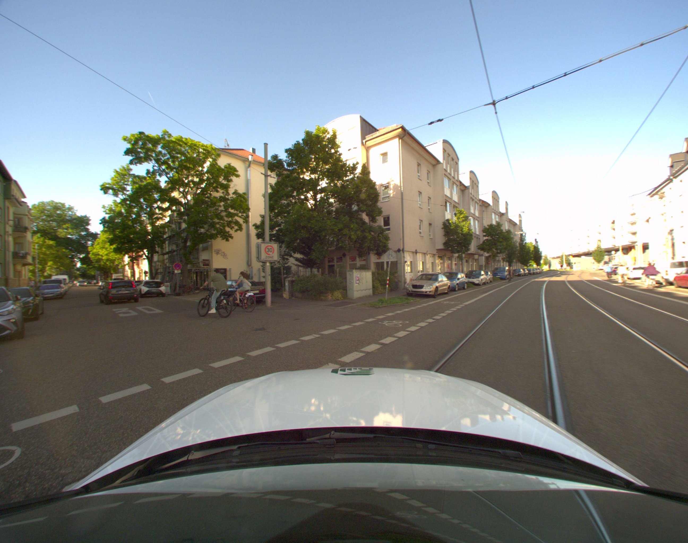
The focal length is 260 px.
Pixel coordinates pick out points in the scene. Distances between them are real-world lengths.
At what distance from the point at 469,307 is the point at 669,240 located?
37538 mm

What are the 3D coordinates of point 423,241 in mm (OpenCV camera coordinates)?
(7120, -2674, 24672)

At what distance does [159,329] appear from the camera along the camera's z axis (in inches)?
300

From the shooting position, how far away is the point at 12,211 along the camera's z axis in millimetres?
32335

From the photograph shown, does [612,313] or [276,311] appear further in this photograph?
[276,311]

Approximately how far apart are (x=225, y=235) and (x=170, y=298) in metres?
7.98

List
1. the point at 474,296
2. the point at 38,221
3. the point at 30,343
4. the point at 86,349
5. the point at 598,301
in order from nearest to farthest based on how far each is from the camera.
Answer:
the point at 86,349 < the point at 30,343 < the point at 598,301 < the point at 474,296 < the point at 38,221

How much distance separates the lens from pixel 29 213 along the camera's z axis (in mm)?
35479

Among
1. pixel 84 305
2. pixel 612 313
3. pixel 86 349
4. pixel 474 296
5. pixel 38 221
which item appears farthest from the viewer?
pixel 38 221

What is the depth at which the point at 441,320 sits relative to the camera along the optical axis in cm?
778

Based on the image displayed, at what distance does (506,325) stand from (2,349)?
12540 millimetres

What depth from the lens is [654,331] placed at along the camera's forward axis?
574 centimetres

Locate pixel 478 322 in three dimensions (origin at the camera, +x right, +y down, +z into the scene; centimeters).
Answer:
(370, 149, 735)

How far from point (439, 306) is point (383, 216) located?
41.7ft

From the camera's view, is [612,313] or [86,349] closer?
[86,349]

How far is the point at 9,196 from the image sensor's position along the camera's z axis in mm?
29123

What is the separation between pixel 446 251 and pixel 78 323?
30082mm

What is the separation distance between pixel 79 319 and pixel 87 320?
1.12 m

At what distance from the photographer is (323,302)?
44.5 ft

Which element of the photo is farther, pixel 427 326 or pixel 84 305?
pixel 84 305

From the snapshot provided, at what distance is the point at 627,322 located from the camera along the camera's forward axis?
22.4 ft

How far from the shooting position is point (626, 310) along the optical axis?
27.6ft

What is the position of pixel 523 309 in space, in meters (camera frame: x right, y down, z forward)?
(6.32, 1.42, 9.32)
